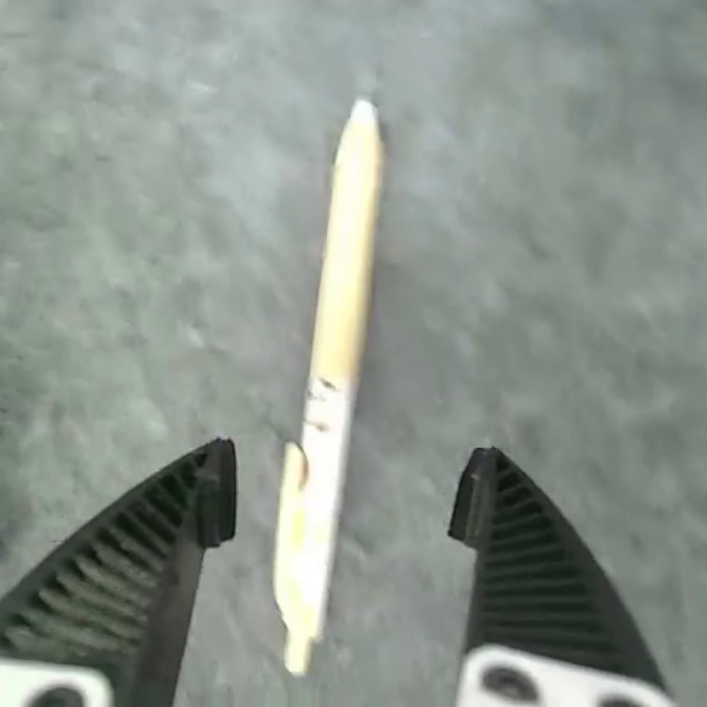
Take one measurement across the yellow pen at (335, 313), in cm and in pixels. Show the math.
Real span ~ 15.2 cm
Endpoints: (286, 668), (366, 99)
Span in the image = sqrt((366 - 286)**2 + (668 - 99)**2) = 575 px
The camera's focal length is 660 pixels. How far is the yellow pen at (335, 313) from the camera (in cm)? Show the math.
Depth = focal length * real span / span in the image = 660 * 15.2 / 575 = 17.4 cm
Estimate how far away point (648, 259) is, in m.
0.176
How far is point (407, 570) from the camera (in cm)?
17.9
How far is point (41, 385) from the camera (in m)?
0.176
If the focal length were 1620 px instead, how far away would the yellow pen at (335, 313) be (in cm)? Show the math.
Depth = focal length * real span / span in the image = 1620 * 15.2 / 575 = 42.8 cm
